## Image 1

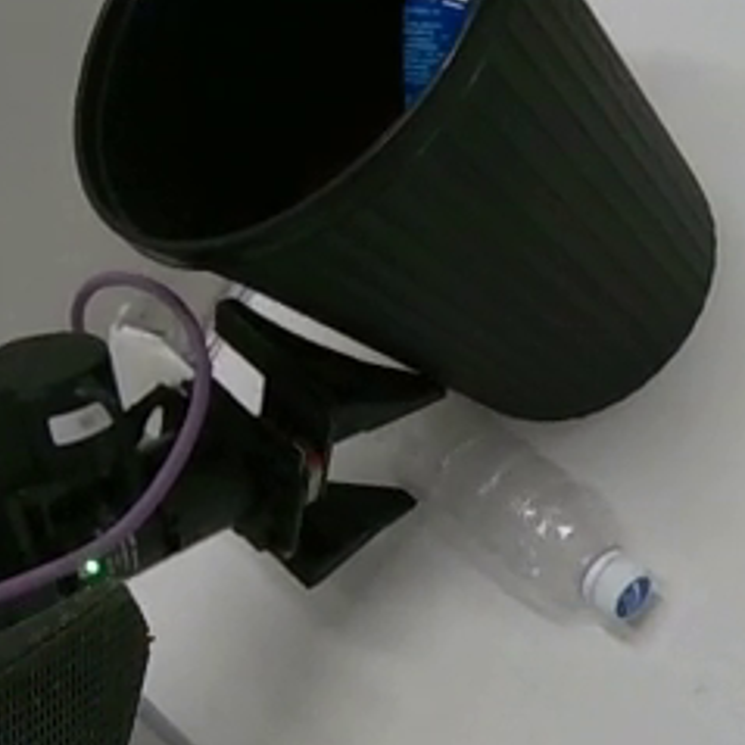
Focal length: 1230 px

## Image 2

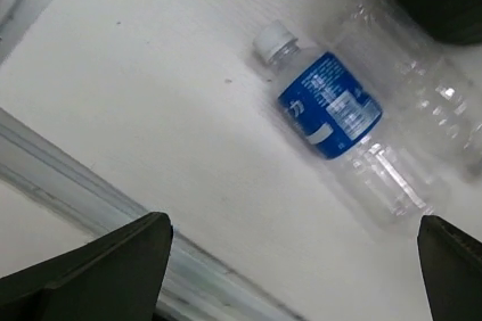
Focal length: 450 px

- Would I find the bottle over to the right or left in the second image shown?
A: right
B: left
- A: right
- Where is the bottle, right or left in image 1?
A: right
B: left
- A: right
